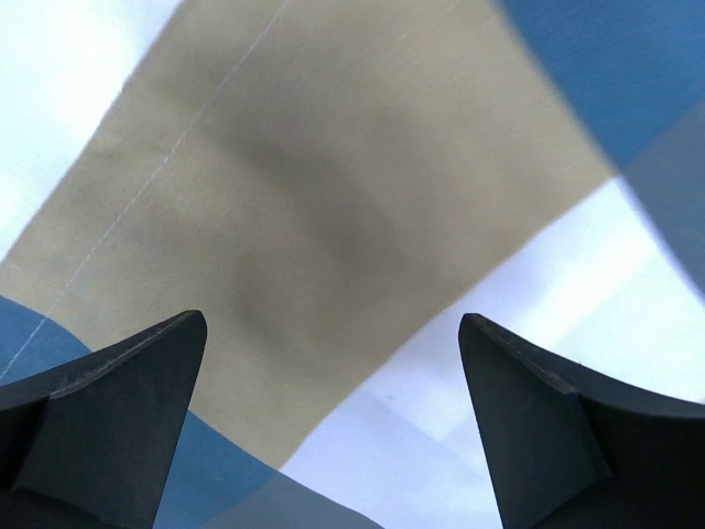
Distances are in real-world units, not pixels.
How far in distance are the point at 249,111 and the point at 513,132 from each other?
95 mm

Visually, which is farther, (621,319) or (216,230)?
(621,319)

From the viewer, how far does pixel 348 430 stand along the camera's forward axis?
20.3cm

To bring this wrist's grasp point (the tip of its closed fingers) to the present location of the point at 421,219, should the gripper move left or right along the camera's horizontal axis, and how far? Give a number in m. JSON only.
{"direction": "right", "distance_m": 0.034}

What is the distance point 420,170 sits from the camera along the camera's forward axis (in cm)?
16.0

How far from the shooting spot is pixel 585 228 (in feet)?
0.572

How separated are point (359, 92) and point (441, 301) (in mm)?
90

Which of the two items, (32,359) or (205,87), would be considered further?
(32,359)

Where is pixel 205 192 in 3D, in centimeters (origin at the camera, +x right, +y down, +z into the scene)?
(-5.2, -2.9, 15.8)

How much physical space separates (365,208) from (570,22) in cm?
9.4

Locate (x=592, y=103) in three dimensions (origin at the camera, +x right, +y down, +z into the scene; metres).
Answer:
(0.089, -0.061, 0.155)

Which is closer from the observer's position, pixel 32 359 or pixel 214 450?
pixel 32 359

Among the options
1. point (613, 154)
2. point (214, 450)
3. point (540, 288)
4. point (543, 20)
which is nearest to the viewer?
point (543, 20)

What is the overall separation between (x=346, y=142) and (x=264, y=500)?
0.184m

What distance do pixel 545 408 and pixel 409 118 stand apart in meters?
0.107

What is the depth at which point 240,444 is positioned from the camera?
0.676ft

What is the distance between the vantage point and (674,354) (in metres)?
0.204

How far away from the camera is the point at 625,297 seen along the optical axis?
0.620 ft

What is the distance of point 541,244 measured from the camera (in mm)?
176

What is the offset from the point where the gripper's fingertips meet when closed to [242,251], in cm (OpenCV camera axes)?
(-3.5, -2.5, 1.9)

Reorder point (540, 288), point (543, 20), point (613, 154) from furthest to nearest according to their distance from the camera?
1. point (540, 288)
2. point (613, 154)
3. point (543, 20)

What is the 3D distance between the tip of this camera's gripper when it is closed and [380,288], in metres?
0.036

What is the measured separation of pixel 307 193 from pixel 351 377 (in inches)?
3.37

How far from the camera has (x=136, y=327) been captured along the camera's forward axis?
0.179m

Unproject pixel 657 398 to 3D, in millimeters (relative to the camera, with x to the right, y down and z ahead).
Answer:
(55, 22, 75)

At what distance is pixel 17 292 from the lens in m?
0.170

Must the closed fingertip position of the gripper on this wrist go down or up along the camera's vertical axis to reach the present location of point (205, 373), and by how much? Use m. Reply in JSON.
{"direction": "down", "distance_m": 0.028}
